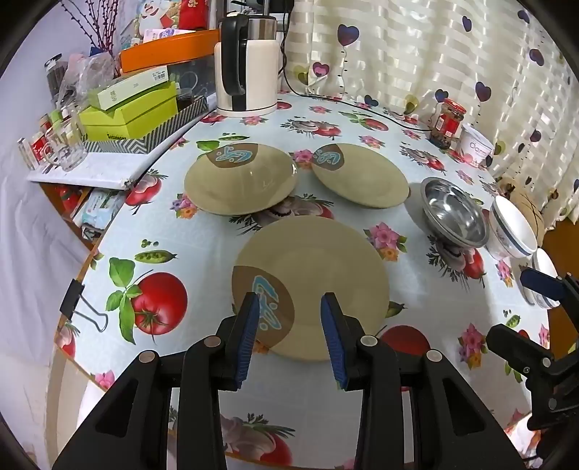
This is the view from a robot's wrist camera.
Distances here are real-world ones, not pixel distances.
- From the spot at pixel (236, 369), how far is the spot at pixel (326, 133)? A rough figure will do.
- about 42 cm
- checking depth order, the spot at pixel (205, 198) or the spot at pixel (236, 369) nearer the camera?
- the spot at pixel (236, 369)
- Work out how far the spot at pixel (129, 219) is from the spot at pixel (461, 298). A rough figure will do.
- about 44 cm
